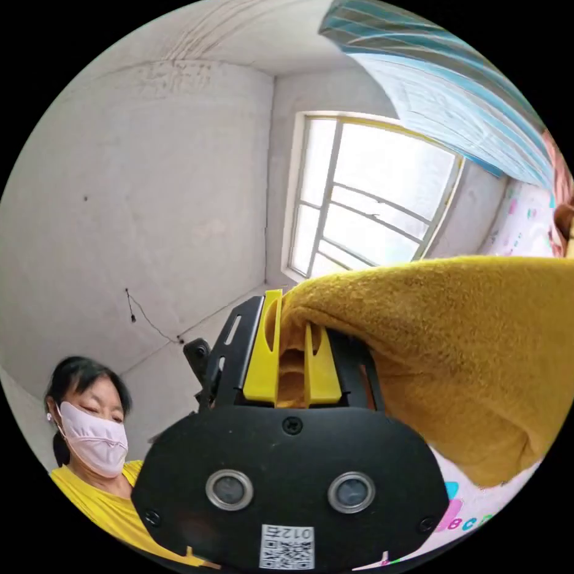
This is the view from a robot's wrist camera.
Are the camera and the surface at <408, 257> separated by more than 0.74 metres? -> Yes.
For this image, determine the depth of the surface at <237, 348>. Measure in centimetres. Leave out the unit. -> 7.5
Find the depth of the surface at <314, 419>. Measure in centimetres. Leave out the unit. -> 4.4
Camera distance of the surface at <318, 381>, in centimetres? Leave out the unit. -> 6.3
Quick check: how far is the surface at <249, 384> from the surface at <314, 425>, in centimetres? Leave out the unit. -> 3.1
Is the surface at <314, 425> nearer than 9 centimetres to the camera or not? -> Yes.
